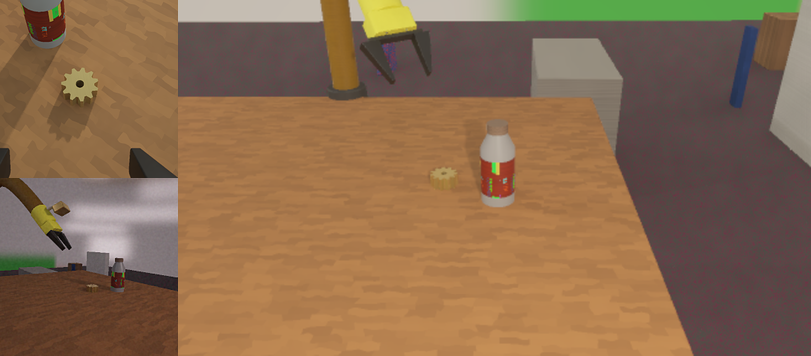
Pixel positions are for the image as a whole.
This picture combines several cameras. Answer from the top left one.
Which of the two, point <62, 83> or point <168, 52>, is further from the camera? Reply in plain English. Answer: Of point <62, 83> and point <168, 52>, the more remote from the camera is point <168, 52>.
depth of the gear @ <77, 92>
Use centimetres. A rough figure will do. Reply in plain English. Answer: The camera's distance to the gear @ <77, 92> comes out to 27 centimeters.
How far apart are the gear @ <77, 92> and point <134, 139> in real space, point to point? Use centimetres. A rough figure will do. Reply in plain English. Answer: The gear @ <77, 92> and point <134, 139> sit about 8 centimeters from each other.
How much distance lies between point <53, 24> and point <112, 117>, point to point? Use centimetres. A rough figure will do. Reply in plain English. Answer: The actual distance between point <53, 24> and point <112, 117> is close to 13 centimeters.
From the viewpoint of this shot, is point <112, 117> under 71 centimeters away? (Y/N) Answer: Y.
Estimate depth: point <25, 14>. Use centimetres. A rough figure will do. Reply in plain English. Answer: The camera is separated from point <25, 14> by 27 centimeters.
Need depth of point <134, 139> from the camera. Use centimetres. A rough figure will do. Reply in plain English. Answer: Point <134, 139> appears at a camera distance of 28 centimeters.
